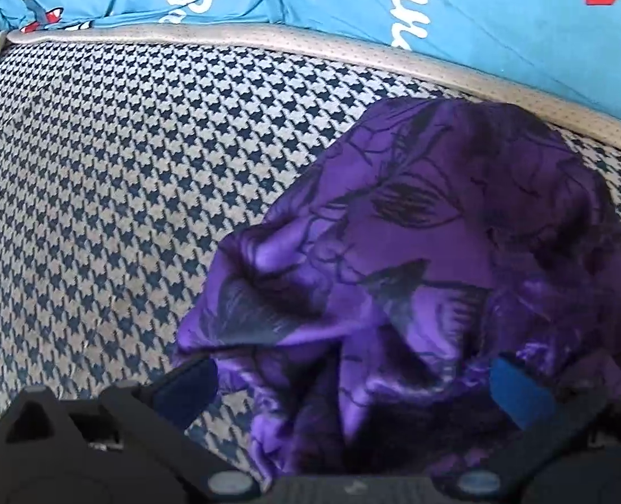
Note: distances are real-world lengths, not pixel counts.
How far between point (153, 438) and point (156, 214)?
31.1cm

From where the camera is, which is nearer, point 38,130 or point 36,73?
point 38,130

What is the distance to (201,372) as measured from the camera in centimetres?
12.8

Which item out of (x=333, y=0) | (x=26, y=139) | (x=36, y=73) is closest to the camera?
(x=333, y=0)

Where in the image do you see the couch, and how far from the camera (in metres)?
(61,187), 0.387 metres

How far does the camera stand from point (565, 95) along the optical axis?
0.35m

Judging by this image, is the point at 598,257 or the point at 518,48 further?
the point at 518,48

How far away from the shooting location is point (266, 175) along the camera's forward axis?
352mm

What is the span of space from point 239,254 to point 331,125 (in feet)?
0.60

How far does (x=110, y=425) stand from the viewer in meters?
0.08

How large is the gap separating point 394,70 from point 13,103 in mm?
535

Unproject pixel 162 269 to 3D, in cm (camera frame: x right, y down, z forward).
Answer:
(-12.0, 1.4, 32.7)

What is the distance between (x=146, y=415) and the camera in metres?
0.08

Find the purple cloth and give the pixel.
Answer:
[401, 266]

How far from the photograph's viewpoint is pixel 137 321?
308mm

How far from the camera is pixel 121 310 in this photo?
31.3 cm

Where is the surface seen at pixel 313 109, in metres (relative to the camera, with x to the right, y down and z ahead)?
(0.001, -0.134, 0.380)

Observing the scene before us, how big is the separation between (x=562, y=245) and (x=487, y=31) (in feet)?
0.84

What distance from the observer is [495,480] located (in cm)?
5.3

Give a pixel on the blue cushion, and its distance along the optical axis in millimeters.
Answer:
(457, 12), 348 millimeters
